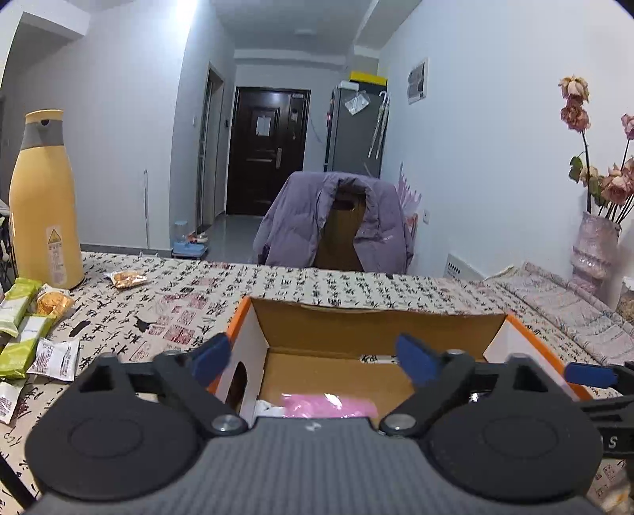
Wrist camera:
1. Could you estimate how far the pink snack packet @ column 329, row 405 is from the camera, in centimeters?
25 cm
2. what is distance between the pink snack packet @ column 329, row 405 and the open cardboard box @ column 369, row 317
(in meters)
0.11 m
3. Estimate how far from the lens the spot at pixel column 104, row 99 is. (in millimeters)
1949 mm
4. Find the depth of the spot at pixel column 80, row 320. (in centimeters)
31 cm
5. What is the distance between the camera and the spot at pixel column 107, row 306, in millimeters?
364 mm
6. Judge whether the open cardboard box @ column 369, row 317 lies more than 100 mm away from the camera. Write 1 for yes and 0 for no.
1
